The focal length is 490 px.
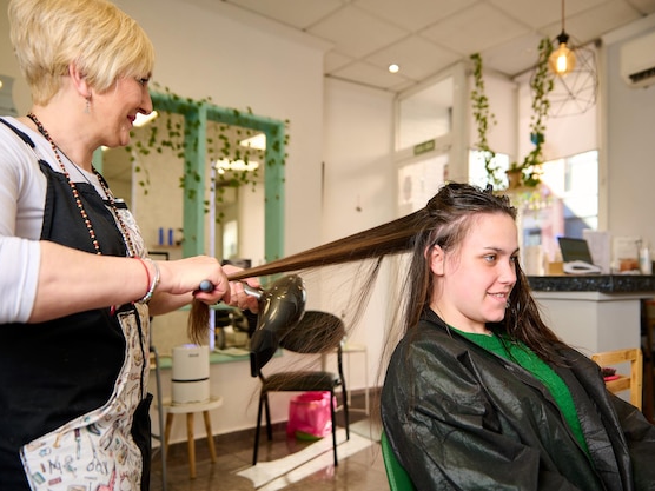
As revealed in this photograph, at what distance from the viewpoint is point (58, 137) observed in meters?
0.96

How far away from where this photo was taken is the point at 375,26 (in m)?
4.01

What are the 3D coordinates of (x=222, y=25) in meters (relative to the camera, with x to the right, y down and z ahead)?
(-0.79, -1.65, 3.74)

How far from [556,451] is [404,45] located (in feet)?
13.0

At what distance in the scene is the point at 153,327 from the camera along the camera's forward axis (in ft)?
15.1

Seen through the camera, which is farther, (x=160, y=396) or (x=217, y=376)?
(x=217, y=376)

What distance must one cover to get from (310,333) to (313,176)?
2732 mm

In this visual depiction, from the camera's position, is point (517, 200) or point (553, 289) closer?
point (553, 289)

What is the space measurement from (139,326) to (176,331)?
12.9 feet

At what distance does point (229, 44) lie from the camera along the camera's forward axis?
3775 millimetres

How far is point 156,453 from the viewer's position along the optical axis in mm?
3311

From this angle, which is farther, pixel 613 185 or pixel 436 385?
pixel 613 185

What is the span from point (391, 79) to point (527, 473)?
468 cm

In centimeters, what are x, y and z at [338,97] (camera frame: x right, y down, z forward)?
(12, -152, 505)

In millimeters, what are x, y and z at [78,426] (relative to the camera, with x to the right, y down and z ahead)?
(-414, 302, 837)

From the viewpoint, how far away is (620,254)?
3590mm

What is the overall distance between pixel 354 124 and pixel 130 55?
4.36 meters

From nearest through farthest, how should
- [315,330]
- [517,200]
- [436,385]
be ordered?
[436,385] → [315,330] → [517,200]

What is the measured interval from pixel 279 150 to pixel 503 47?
2.27 m

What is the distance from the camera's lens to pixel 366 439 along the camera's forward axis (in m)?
3.64

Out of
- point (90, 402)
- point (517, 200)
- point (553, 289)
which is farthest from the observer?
point (517, 200)

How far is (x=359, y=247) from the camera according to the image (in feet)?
4.36

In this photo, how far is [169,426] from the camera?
123 inches
